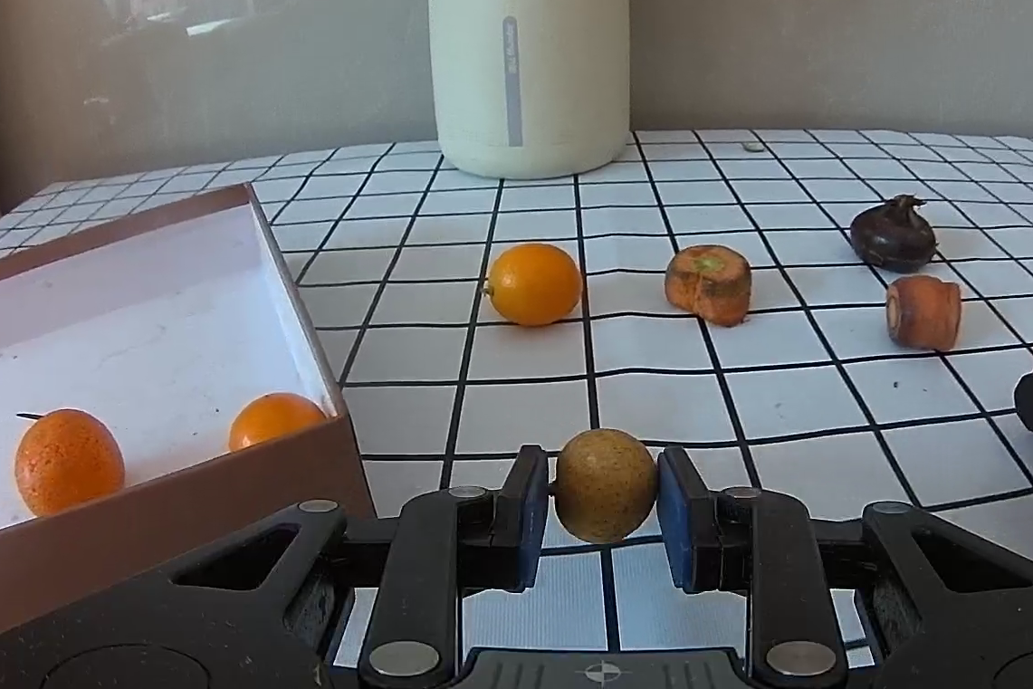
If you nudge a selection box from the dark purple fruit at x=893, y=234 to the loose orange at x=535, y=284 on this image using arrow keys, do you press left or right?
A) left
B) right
A)
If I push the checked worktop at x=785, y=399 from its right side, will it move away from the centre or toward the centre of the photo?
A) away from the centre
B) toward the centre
B)
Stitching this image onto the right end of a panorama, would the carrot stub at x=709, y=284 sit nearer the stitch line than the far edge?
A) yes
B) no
B)
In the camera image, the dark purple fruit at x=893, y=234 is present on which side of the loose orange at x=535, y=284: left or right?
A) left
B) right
B)
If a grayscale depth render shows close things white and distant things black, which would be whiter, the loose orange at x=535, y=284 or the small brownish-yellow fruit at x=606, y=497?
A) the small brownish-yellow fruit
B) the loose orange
A)
